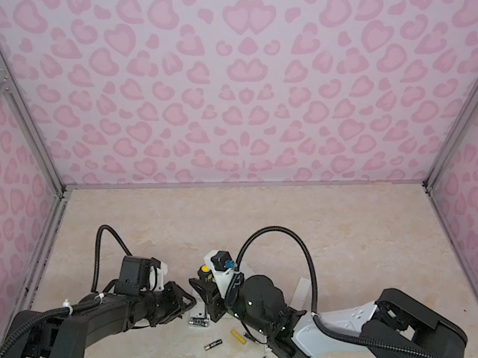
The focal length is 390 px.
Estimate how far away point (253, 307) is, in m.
0.696
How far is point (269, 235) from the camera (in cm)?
73.6
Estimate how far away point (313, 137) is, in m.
1.133
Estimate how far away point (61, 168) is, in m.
1.202
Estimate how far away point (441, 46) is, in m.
0.937
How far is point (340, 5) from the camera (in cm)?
87.5
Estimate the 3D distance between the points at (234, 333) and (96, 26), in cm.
77.9
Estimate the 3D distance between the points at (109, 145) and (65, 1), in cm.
38.9
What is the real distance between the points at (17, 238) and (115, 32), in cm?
59.0
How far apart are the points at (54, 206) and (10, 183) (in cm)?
22.0
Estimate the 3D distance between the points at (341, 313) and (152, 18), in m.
0.749
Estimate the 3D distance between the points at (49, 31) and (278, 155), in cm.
67.4
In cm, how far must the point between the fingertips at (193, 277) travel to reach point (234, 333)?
17.9
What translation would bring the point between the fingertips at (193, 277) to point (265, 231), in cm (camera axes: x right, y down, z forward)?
14.4, -10.5, -12.2
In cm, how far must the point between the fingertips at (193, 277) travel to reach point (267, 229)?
22.0
